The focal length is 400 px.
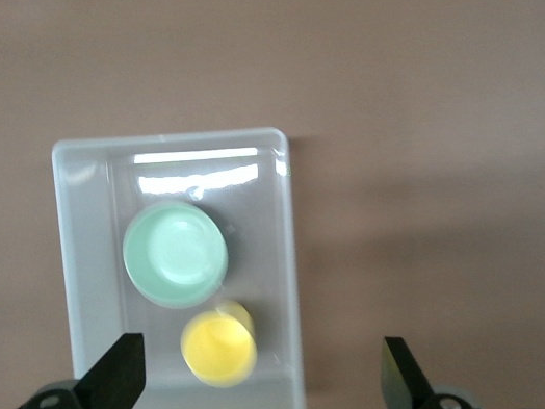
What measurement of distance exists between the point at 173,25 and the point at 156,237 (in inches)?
10.56

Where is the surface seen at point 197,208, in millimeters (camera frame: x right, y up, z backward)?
(-91, -5, -492)

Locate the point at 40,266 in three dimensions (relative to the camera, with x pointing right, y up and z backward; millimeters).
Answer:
(-303, -82, -536)

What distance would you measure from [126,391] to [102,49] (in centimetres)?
48.8

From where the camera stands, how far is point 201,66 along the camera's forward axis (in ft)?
1.68

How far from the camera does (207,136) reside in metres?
0.42

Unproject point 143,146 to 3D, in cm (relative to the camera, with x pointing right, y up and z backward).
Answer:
(-14.3, 6.5, -45.3)

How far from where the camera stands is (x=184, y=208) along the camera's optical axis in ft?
1.69

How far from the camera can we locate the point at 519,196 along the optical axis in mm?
499

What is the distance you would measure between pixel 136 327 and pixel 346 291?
281 millimetres

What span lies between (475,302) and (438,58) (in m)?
0.32

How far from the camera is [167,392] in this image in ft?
1.68

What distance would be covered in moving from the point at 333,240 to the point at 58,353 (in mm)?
392

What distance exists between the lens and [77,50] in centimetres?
51.7

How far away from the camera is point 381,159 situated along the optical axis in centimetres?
50.6

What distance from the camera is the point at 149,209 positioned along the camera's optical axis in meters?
0.53

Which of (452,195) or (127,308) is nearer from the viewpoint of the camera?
(452,195)

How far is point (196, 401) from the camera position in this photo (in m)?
0.49

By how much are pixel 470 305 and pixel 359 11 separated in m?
0.40
